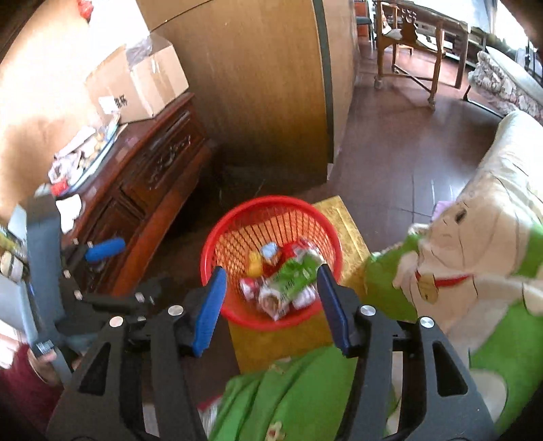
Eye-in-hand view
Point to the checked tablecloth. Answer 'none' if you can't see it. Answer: none
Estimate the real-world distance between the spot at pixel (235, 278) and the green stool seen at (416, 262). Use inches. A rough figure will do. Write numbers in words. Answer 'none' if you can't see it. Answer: none
What's the depth to the basket seen at (217, 244), in inches? A rough figure will do. Write numbers in words. Answer 'none' if you can't see it. Answer: Fourteen inches.
Point to a green packet. Answer 'none' if you can't see it. Answer: (293, 273)
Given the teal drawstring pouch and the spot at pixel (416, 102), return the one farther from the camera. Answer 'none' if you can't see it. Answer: none
